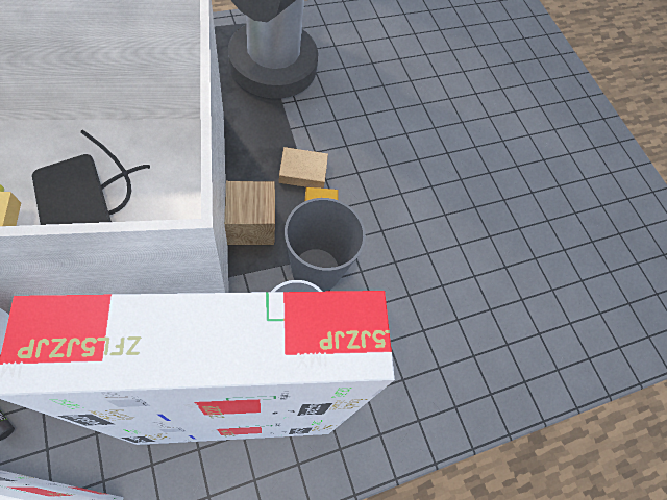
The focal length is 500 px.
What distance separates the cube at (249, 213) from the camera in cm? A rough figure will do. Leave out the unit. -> 59
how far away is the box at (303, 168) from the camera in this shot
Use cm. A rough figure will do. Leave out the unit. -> 68
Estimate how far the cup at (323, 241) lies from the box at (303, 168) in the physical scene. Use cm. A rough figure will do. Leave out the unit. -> 11
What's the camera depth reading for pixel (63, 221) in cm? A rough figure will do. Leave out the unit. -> 58
